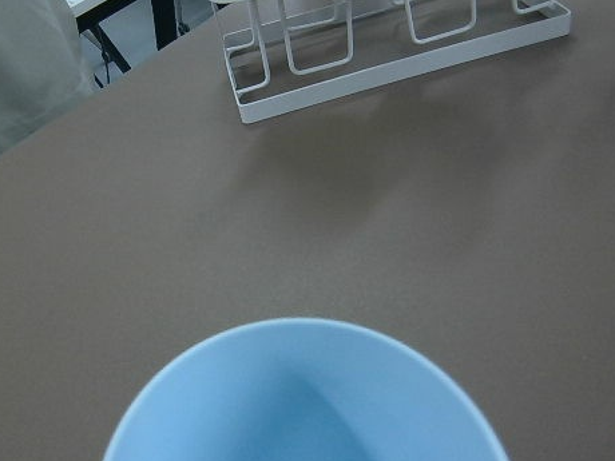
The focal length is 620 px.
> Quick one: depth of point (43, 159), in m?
0.441
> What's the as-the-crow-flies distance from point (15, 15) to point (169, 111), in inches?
26.9
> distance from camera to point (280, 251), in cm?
31.3
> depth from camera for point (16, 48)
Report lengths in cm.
99.3
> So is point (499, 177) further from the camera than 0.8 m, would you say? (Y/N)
N.
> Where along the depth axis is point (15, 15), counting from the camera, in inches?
38.6
